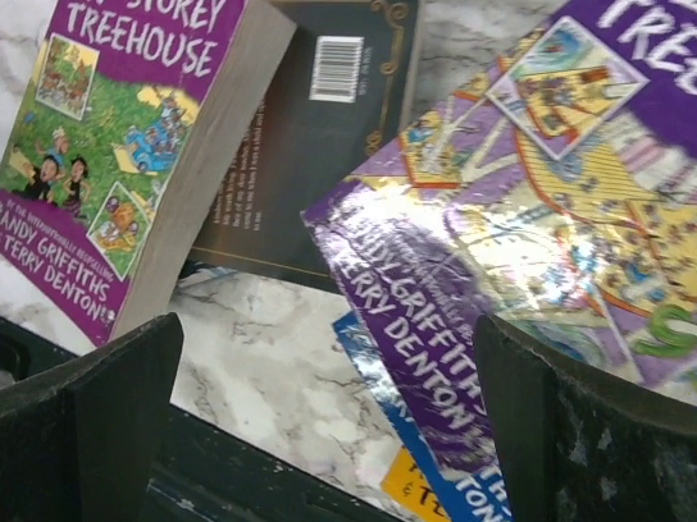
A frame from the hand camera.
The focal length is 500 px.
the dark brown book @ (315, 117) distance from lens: 249 mm.
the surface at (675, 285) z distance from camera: 163 mm.
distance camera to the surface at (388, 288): 209 mm.
